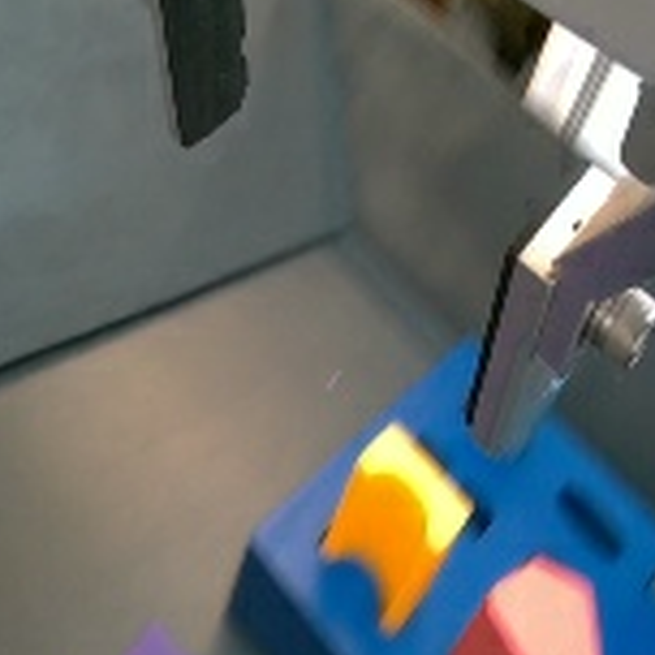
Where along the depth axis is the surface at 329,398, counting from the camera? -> I'd say 47.1 cm.
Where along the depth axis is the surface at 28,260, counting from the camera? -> I'd say 39.4 cm.
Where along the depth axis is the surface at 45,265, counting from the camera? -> I'd say 40.2 cm.
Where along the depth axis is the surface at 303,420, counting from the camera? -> I'd say 44.9 cm.
